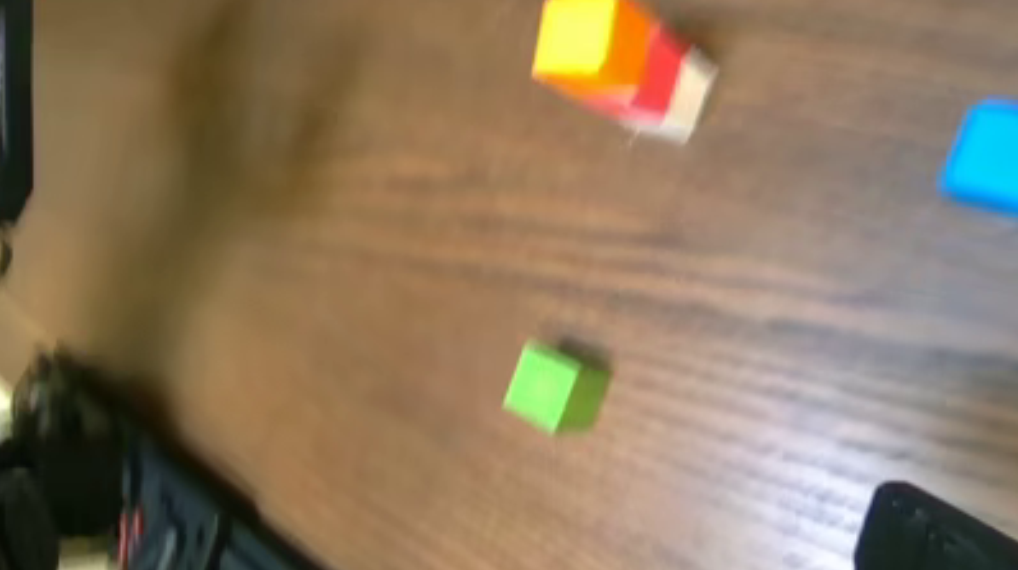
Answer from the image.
closest to lens, the bright blue cube @ column 1014, row 146 or the small green cube @ column 553, row 394: The bright blue cube
true width of the small green cube @ column 553, row 394: 3.4 centimetres
dist the small green cube @ column 553, row 394 to the bright blue cube @ column 1014, row 146: 16.6 centimetres
